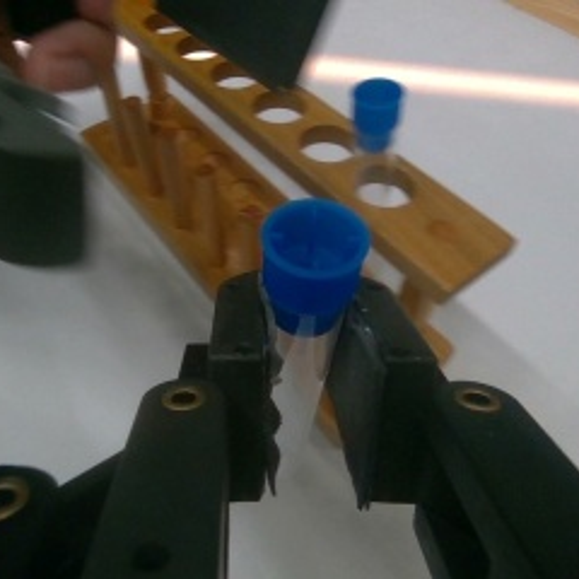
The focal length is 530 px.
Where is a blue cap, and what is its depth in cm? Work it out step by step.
Location: (377, 92)
Edges: (377, 78), (377, 150)
Apparent size = 150 − 78 = 72 px
Physical size ≈ 2.2 cm
Distance from the camera = focal length × physical size ÷ apparent size = 530 × 2.2 ÷ 72 = 16.2 cm
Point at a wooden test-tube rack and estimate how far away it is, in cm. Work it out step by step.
Location: (201, 194)
Edges: (219, 286), (325, 105)
Apparent size = √((325 − 219)² + (286 − 105)²) = 210 px
Physical size ≈ 9.6 cm
Distance from the camera = focal length × physical size ÷ apparent size = 530 × 9.6 ÷ 210 = 24.2 cm
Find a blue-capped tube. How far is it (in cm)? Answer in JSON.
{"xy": [314, 232], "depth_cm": 7.1}
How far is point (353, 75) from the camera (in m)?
0.380
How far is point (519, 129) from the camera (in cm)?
34.0
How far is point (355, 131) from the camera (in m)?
0.171
